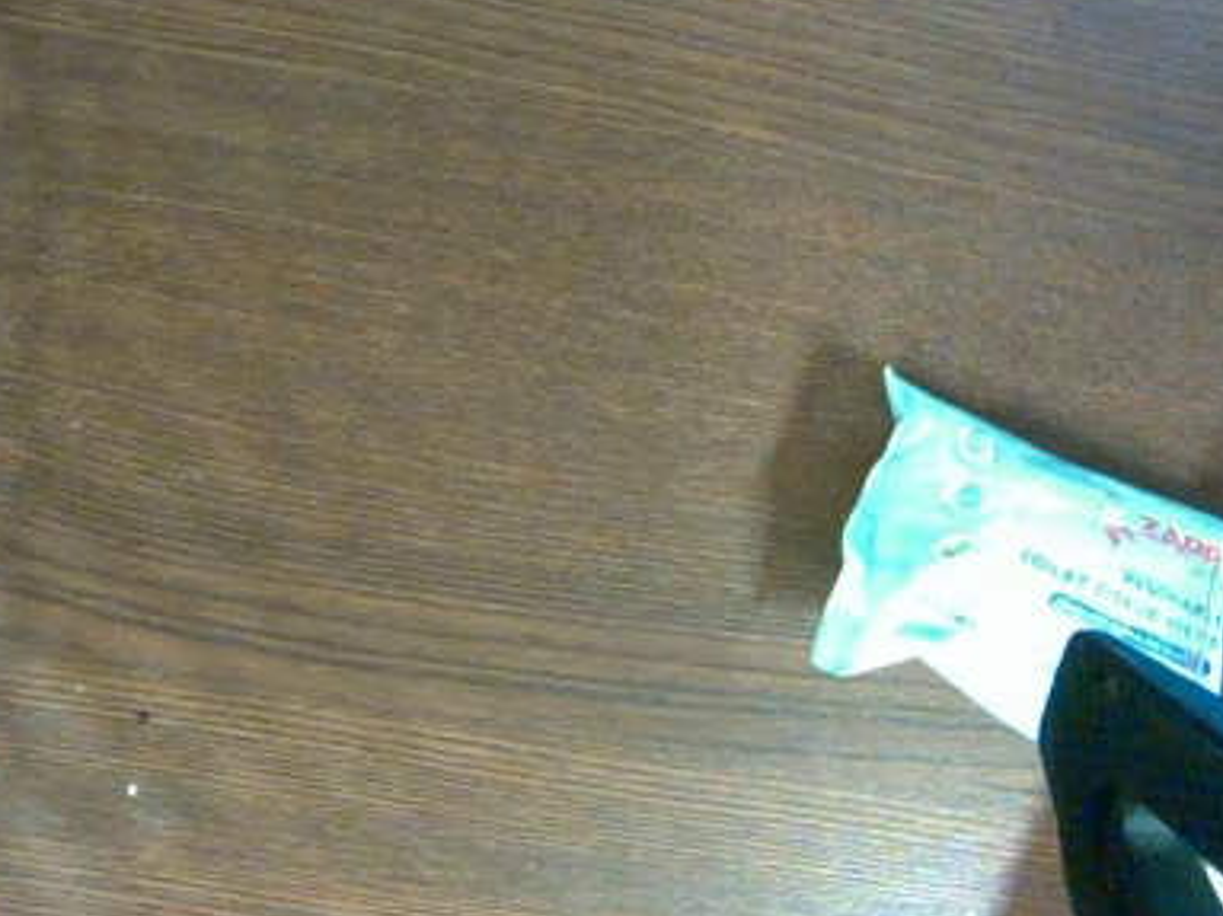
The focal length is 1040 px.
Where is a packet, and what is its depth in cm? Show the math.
Pixel: (1013, 550)
Endpoints: (851, 517), (1218, 682)
Apparent size = √((1218 − 851)² + (682 − 517)²) = 402 px
Real size ≈ 10.3 cm
Depth = focal length × real size / apparent size = 1040 × 10.3 / 402 = 26.6 cm
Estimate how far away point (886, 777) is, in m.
0.29
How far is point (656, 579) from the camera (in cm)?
29.0
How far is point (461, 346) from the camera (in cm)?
29.4
